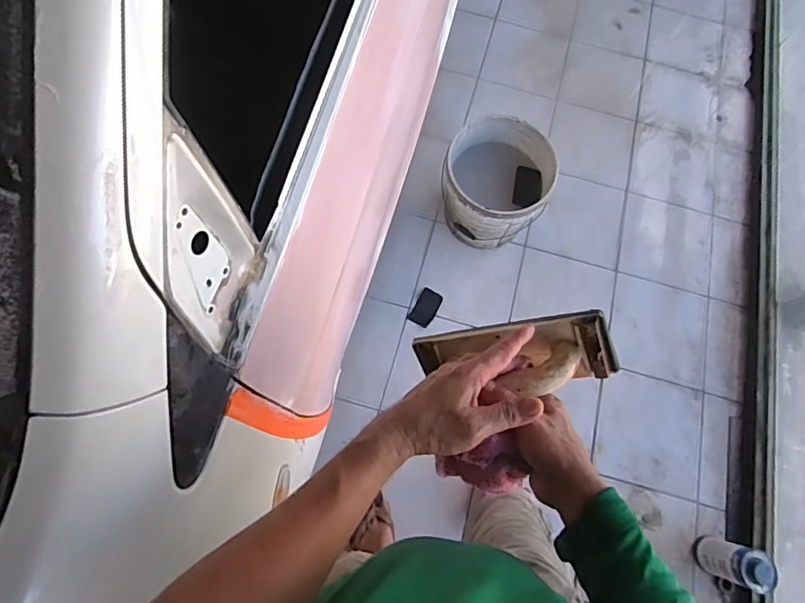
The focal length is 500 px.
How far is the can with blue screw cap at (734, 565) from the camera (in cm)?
123.1
